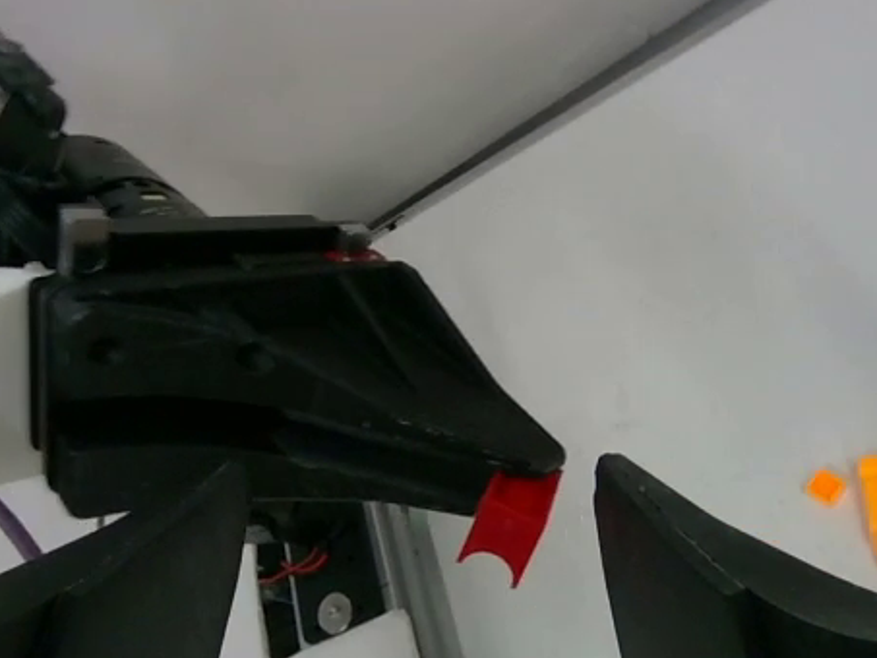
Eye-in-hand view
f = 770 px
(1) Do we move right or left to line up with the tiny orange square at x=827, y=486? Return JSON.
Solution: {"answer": "right"}
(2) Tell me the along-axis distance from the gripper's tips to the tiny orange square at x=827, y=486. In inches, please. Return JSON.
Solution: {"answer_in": 6.0}
